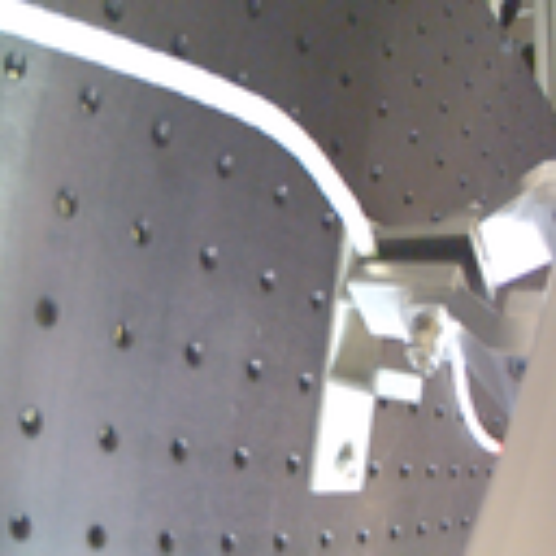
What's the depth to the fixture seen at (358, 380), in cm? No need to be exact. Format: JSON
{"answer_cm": 17}
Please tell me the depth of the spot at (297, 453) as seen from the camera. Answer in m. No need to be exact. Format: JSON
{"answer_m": 0.18}
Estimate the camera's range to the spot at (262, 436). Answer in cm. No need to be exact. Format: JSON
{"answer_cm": 17}
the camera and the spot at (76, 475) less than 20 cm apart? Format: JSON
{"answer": true}
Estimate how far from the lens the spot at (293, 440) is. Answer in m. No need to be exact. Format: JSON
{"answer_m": 0.18}
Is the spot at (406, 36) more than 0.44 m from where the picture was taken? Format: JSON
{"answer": false}
